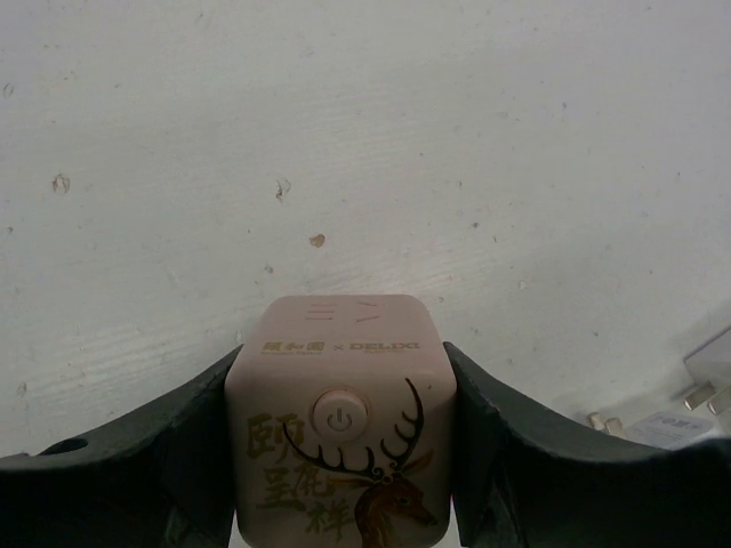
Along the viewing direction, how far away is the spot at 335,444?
3.9 inches

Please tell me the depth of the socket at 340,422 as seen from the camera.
3.8 inches

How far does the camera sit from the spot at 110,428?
3.3 inches

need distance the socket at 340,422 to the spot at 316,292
3.8 inches

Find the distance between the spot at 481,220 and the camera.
8.0 inches

